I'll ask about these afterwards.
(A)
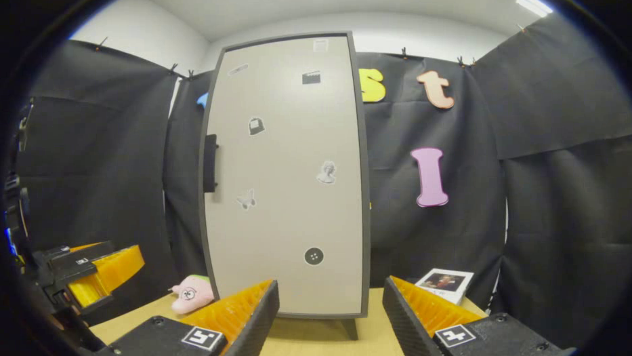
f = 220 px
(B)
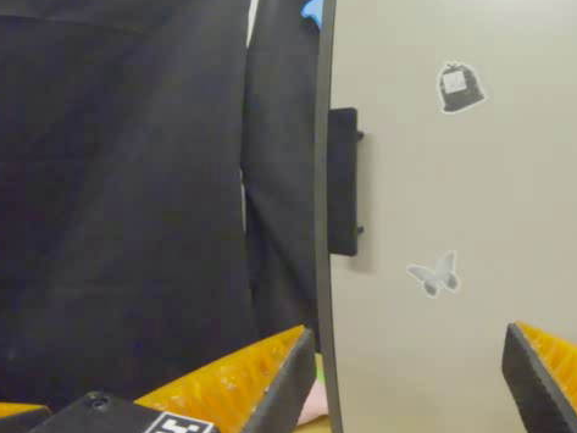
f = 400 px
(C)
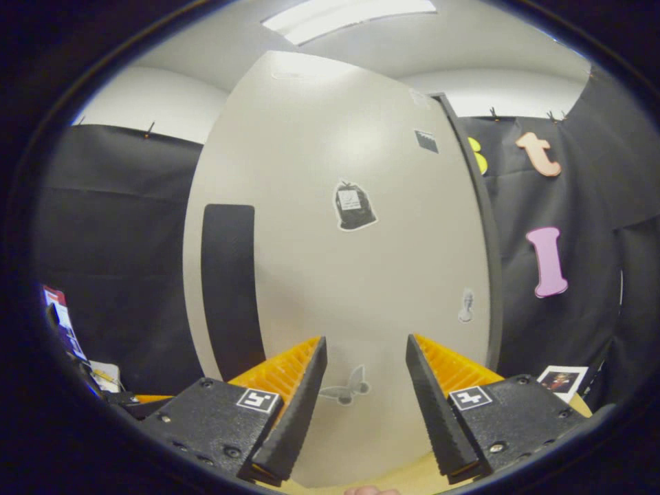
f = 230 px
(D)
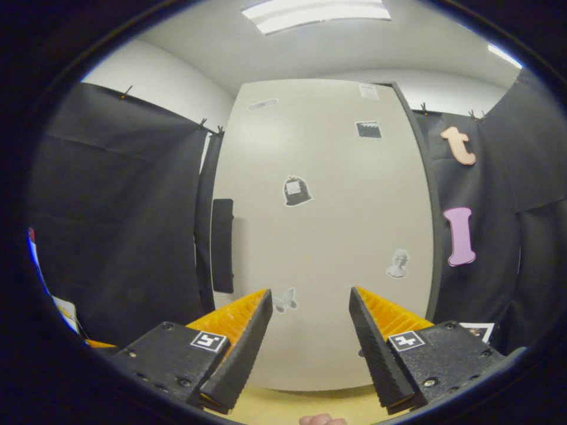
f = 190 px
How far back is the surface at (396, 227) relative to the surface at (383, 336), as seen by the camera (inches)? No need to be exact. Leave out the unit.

6

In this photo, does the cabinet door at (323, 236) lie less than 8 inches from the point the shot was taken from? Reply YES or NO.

NO

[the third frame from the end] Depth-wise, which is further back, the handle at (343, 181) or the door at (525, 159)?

handle

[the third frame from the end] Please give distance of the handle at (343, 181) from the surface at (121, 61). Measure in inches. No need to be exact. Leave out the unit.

37

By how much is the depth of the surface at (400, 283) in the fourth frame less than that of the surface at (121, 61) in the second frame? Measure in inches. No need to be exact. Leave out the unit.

31

